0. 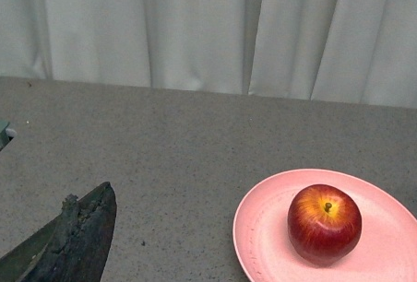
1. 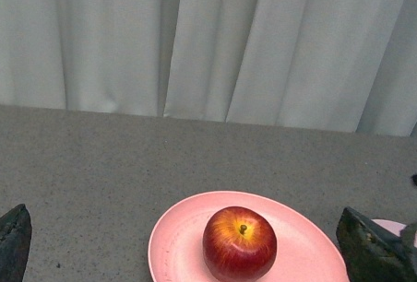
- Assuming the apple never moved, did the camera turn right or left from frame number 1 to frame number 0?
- left
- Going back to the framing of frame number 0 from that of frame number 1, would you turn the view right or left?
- left
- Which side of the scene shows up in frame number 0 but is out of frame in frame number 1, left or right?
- left
